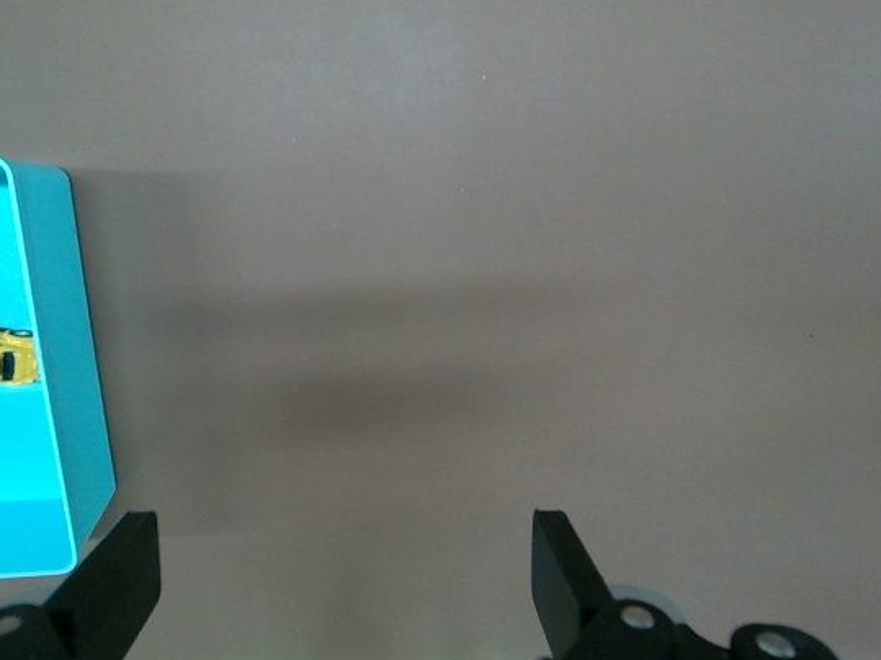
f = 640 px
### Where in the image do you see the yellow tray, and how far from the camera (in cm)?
I can't find the yellow tray in this picture.

